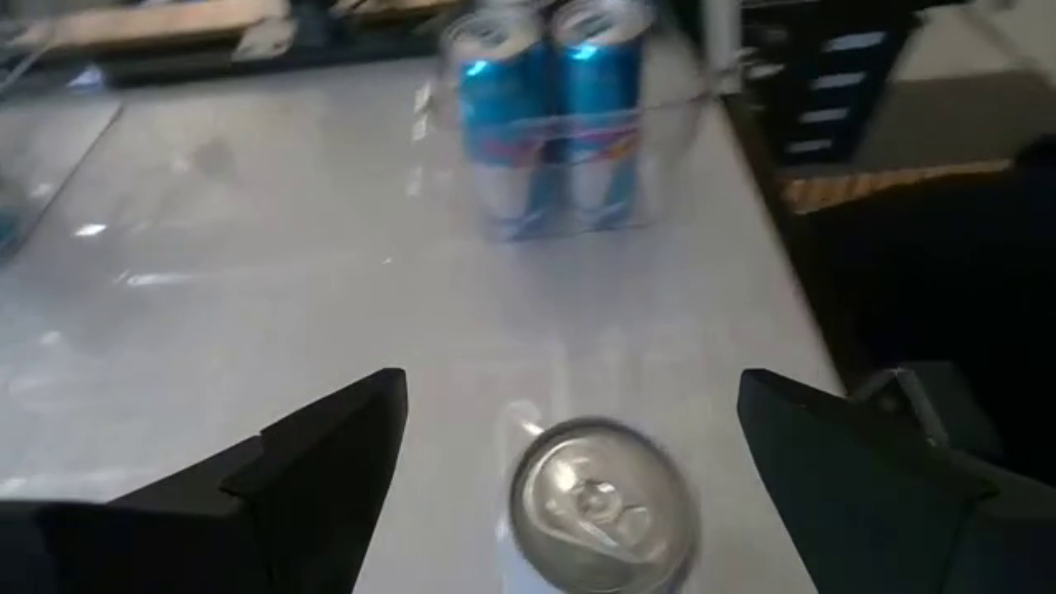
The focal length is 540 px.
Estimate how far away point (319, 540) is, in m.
0.073
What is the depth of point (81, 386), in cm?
34.1
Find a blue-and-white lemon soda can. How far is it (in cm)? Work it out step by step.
Location: (492, 40)
Endpoints: (464, 130), (548, 113)
Size in pixels = √((548 - 464)² + (130 - 113)²) = 86 px
Physical size ≈ 4.9 cm
Depth = focal length × physical size / size in pixels = 540 × 4.9 / 86 = 30.8 cm
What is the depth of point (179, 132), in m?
0.493
